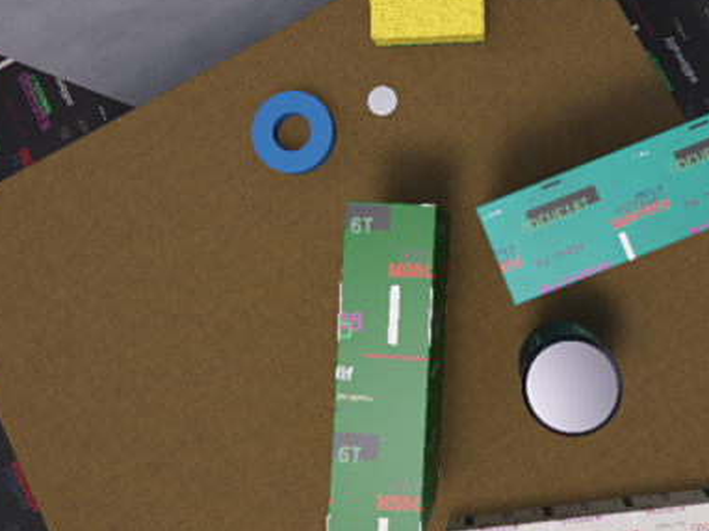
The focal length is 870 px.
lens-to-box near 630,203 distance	487 mm
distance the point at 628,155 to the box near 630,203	28 mm
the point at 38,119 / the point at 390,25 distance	1089 mm
